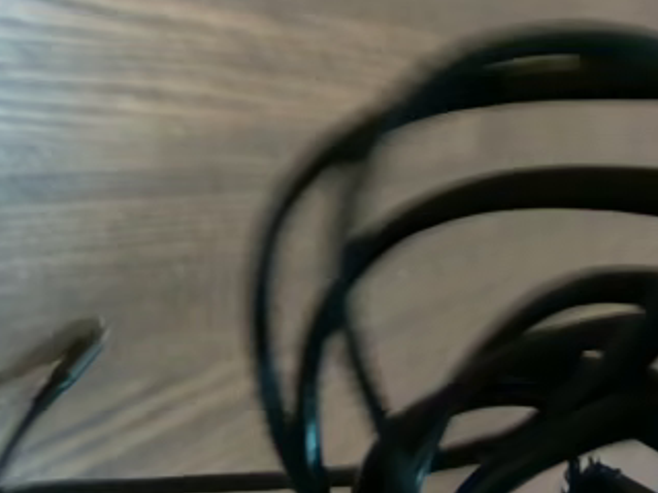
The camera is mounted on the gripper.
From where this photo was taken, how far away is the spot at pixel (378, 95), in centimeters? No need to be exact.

38 centimeters or so.

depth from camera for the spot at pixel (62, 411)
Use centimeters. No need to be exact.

The spot at pixel (62, 411) sits about 26 centimeters away.

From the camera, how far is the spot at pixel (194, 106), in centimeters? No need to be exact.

Somewhere near 29 centimeters.

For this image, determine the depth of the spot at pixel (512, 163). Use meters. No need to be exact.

Maybe 0.48 meters.

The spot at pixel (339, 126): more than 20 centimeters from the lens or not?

Yes.

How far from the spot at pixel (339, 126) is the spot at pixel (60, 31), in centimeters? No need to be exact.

Estimated: 15 centimeters.

